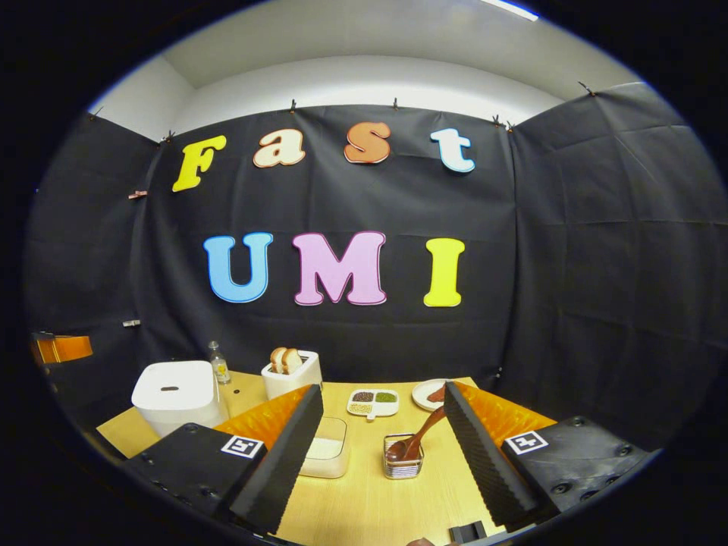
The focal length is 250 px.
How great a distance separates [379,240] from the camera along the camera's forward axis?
0.92 metres

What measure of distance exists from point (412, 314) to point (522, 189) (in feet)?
2.72

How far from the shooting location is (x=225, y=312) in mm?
893

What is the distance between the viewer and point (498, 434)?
6.6 cm

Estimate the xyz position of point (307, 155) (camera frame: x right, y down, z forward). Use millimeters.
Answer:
(-244, -560, 894)

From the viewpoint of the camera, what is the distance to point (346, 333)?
918mm

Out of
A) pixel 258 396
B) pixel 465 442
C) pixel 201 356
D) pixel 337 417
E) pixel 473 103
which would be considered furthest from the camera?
pixel 473 103

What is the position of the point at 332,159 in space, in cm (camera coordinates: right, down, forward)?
(-13.6, -52.9, 90.1)

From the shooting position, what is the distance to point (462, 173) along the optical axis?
3.059 feet

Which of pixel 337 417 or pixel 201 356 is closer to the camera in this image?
pixel 337 417

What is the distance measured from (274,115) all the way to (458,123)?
2.925ft

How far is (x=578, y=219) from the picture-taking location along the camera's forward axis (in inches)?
24.44

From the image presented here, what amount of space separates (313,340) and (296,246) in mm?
417

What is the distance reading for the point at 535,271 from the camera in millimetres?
834

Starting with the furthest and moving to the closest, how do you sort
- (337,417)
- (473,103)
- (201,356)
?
(473,103) → (201,356) → (337,417)

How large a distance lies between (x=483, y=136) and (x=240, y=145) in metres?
1.16

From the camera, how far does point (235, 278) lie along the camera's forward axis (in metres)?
0.90

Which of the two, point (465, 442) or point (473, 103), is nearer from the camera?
point (465, 442)

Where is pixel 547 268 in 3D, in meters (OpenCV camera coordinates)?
(0.729, -0.028, 0.774)

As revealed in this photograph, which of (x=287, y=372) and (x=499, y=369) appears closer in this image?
(x=287, y=372)

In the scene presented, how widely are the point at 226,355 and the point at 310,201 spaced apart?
826 millimetres

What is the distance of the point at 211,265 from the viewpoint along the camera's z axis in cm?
87.3

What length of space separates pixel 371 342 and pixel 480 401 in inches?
33.69
